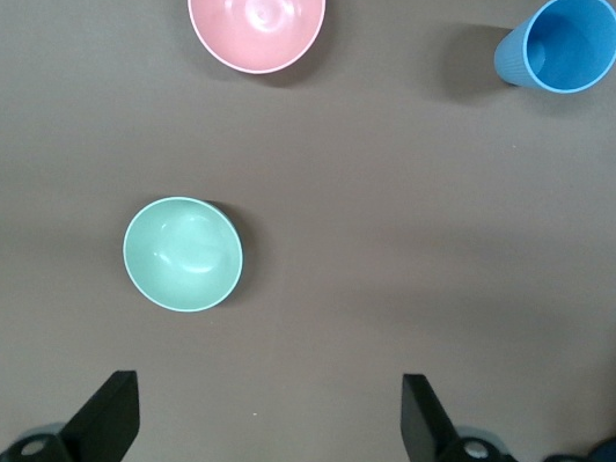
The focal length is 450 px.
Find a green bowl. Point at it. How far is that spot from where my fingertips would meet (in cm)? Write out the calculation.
Where the fingertips would meet: at (274, 383), depth: about 16.4 cm
Green bowl: at (181, 244), depth: about 55.2 cm
Ahead = object depth - fingertip depth = 55.2 - 16.4 = 38.8 cm
Right of the fingertips: about -14.0 cm
Down from the fingertips: about -3.0 cm
Distance = sqrt(ahead^2 + right^2 + down^2) = sqrt(38.8^2 + (-14.0)^2 + (-3.0)^2) = 41.4 cm
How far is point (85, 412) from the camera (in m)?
0.12
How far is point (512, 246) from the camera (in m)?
0.54
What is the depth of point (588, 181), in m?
0.52
